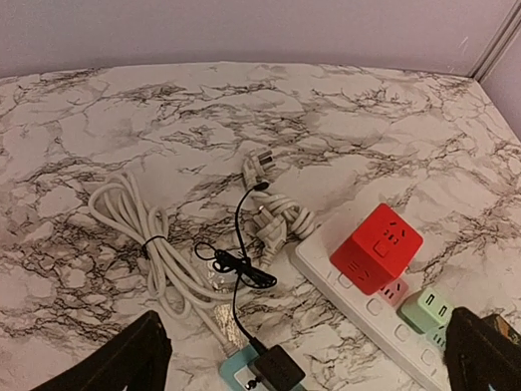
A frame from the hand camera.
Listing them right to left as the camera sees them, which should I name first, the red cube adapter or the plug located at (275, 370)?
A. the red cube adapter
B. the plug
A.
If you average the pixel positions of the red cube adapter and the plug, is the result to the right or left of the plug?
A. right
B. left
A.
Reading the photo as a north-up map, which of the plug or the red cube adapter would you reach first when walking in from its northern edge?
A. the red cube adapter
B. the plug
A.
